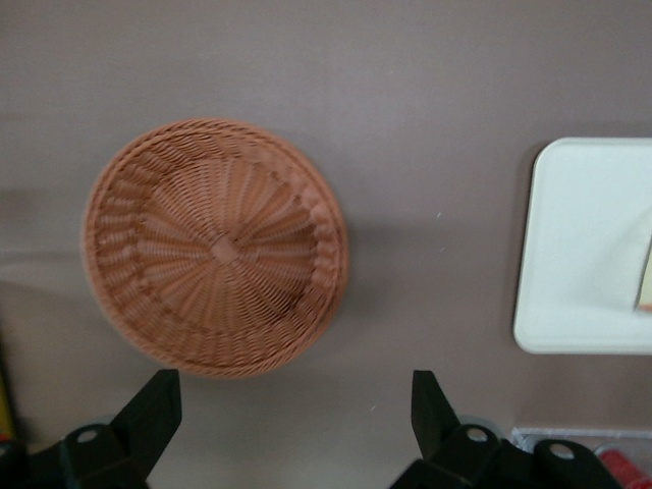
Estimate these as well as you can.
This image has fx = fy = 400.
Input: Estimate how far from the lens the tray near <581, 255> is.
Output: 48.2 cm.
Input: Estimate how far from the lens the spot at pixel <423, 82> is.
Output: 44.0 cm.
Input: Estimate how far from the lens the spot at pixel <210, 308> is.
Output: 49.2 cm.
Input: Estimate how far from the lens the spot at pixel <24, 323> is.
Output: 51.4 cm.
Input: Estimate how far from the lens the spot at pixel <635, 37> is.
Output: 42.7 cm.
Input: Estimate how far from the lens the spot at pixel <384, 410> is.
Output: 54.0 cm.
